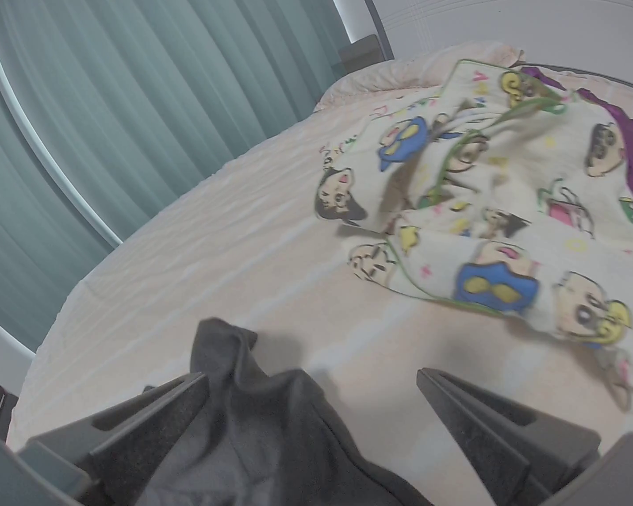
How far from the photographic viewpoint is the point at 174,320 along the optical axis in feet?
0.772

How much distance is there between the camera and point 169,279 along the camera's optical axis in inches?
12.61

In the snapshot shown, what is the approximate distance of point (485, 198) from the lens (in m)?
0.119

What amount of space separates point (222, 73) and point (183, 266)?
3.802 ft

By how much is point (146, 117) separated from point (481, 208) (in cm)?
139.0

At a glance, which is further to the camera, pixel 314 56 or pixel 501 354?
pixel 314 56

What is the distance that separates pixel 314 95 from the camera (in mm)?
1223

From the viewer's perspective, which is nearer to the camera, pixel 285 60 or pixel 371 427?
pixel 371 427

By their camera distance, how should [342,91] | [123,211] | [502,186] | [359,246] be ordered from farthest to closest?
[123,211], [342,91], [359,246], [502,186]

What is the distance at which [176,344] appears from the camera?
203 millimetres

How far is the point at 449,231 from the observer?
11.5 centimetres

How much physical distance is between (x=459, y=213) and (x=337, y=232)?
5.01 inches

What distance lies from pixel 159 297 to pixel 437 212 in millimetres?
358

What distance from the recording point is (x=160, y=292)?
30.3 cm

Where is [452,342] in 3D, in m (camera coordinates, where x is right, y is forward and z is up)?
(0.077, 0.114, -0.050)

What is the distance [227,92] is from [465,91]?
1.264 m

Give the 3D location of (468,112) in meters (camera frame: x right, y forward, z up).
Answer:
(0.103, 0.124, 0.095)

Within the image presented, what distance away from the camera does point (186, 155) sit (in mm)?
1061

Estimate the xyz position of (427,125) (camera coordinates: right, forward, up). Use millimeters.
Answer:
(74, 133, 85)

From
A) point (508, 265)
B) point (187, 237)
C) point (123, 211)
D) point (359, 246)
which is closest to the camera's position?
point (508, 265)

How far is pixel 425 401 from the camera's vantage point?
9.8 cm

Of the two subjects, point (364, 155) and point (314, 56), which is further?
point (314, 56)

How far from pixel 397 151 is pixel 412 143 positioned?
0.011m
